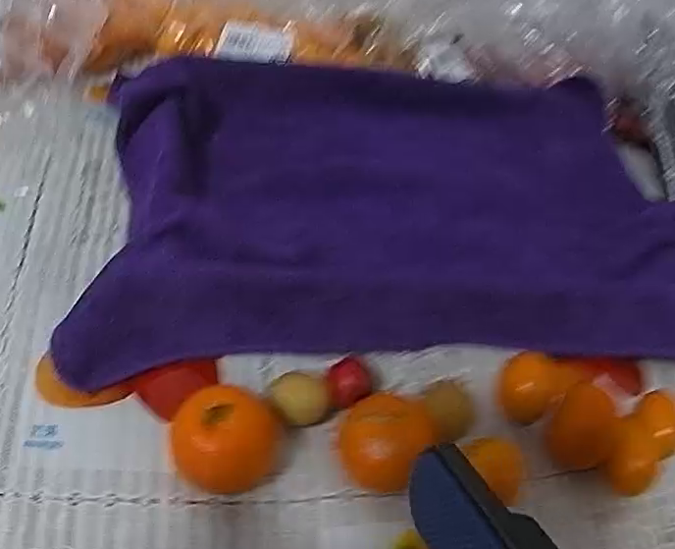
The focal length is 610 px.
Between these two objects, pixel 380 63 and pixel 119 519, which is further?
pixel 380 63

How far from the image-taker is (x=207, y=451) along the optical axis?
0.211m

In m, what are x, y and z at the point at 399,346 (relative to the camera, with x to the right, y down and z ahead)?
(0.031, 0.034, 0.293)

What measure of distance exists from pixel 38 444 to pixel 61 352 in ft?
0.134

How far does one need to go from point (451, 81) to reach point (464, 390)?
0.871 feet

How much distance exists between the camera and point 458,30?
47.4 centimetres

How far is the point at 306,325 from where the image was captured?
276 mm

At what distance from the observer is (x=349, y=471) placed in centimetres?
23.5

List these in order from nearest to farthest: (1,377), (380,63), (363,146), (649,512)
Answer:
(1,377), (649,512), (363,146), (380,63)

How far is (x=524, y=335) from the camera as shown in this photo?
1.007 ft

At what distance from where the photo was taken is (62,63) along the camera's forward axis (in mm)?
364

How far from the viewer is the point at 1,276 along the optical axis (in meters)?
0.272

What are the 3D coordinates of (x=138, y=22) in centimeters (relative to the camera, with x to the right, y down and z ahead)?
(-15.3, -20.9, 44.4)

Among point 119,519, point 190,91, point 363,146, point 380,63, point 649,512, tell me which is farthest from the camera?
point 380,63

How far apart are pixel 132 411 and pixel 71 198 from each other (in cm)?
14.8

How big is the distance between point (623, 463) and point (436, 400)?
0.338 feet

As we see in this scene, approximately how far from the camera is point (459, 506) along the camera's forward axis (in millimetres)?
101

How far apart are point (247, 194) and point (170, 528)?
19.8 cm

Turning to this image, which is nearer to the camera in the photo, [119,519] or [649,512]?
[119,519]

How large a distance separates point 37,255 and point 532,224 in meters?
0.305

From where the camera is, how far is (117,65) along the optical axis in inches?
17.23

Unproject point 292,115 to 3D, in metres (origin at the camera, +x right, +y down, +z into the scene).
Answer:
(-0.028, -0.111, 0.415)

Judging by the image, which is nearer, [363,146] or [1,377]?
[1,377]
